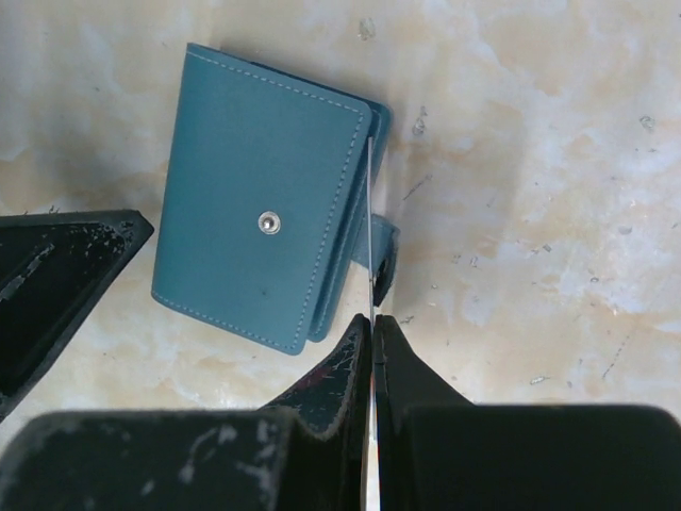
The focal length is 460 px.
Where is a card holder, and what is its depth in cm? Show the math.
Position in the image: (264, 201)
Opposite edges: (246, 337), (290, 75)
Size in the image = √((290 - 246)² + (337 - 75)²) = 266 px
Physical size ≈ 10.4 cm
Distance from the camera = focal length × physical size / size in the image = 460 × 10.4 / 266 = 18.0 cm
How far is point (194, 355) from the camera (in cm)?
22.4
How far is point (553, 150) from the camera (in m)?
0.166
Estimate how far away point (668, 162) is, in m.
0.160
